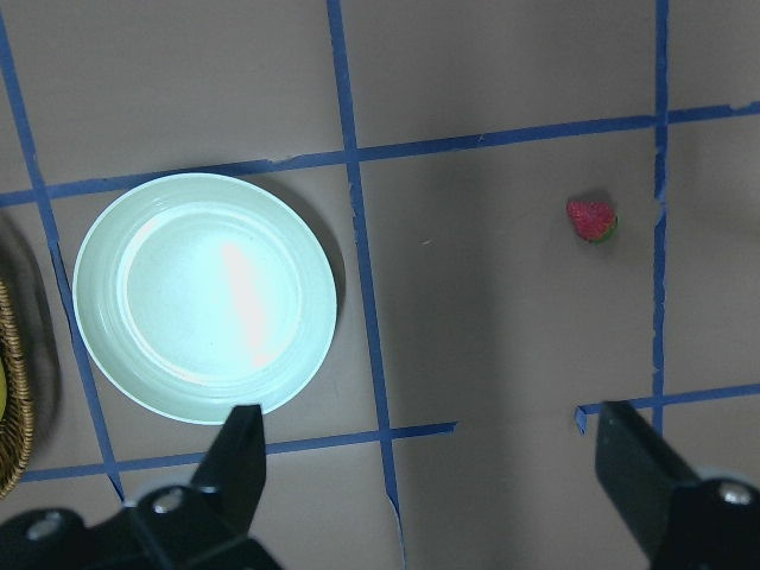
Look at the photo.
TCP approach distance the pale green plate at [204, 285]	10.9 inches
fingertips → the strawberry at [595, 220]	12.0 inches
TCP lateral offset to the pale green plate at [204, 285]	left by 6.4 inches
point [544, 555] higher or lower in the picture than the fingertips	lower
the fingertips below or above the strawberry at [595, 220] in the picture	below
